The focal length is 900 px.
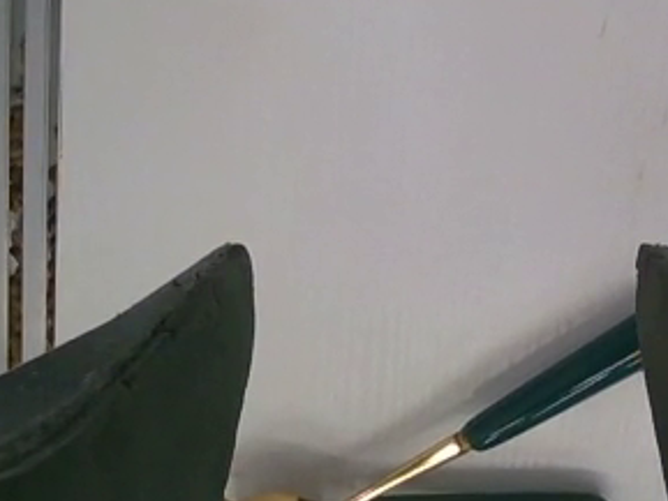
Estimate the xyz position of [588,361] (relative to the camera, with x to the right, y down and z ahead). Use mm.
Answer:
(80, 35, 279)

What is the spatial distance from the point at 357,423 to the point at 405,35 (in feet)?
0.448

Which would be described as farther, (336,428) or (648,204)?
(336,428)

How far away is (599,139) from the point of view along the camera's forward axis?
0.873 ft

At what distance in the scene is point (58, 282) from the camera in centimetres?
35.1

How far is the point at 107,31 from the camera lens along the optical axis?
1.028ft

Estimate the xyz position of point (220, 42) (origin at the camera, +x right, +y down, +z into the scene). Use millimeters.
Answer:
(-37, -69, 300)

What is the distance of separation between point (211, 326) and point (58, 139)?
0.226 meters

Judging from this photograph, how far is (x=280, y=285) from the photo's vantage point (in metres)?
0.319

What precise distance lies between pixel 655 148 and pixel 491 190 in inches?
2.08

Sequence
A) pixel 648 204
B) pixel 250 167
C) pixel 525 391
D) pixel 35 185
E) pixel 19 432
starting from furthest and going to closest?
pixel 35 185
pixel 250 167
pixel 525 391
pixel 648 204
pixel 19 432

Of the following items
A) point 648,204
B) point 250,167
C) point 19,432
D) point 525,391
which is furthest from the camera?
point 250,167

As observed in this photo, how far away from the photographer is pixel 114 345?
0.106 meters

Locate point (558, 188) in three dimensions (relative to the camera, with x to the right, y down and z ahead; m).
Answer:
(0.070, -0.019, 0.275)

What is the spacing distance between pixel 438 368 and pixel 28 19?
201 millimetres

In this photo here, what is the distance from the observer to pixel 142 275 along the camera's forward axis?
0.337 m

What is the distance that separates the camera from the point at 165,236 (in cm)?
32.9

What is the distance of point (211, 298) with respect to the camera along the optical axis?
0.418 feet

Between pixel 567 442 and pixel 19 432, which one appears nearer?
pixel 19 432

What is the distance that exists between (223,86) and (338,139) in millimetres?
44

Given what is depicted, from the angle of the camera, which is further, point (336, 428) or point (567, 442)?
point (336, 428)

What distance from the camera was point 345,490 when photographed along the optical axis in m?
0.334

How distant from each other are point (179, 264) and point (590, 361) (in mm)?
147
